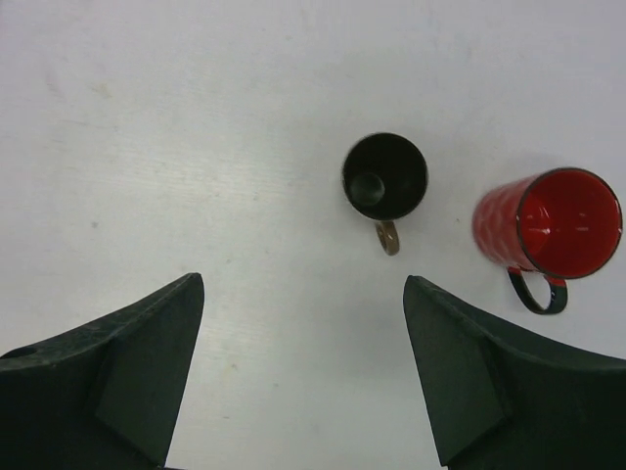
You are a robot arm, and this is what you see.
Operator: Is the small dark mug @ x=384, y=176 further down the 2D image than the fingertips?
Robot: No.
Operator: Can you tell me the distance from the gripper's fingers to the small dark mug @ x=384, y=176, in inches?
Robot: Around 9.1 inches, I'd say.
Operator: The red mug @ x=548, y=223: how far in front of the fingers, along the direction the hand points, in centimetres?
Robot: Roughly 16.6 centimetres.
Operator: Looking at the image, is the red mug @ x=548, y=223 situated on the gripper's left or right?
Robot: Easy: right.
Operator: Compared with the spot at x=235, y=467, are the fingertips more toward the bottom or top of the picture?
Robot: The fingertips are closer to the top edge than the spot at x=235, y=467.
